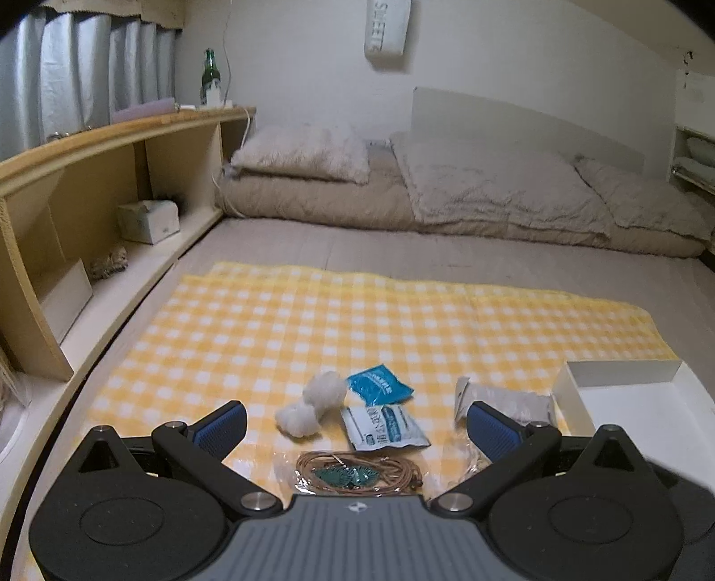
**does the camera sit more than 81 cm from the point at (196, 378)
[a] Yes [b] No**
b

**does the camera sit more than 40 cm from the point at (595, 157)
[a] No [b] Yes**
b

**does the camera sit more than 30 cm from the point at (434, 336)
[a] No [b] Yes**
b

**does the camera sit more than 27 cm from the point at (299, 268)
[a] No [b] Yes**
b

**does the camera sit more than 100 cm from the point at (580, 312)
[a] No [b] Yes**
a

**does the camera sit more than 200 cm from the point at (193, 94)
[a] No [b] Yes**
a

